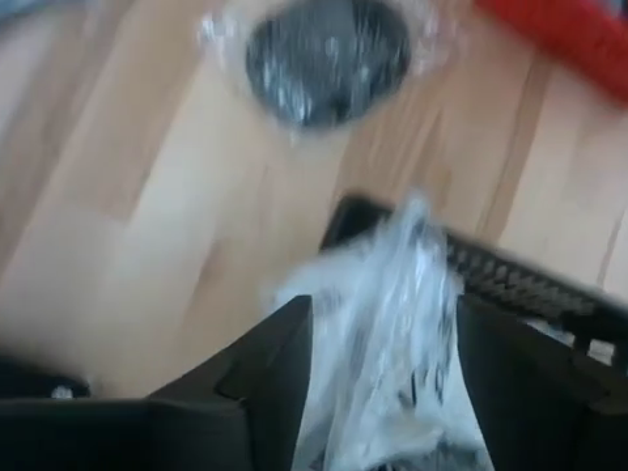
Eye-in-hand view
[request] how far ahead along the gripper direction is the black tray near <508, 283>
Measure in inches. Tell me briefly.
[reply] Looks like 3.4 in.
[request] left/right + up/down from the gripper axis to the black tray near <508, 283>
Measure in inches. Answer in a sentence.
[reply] Move 2.5 in right and 1.3 in down.
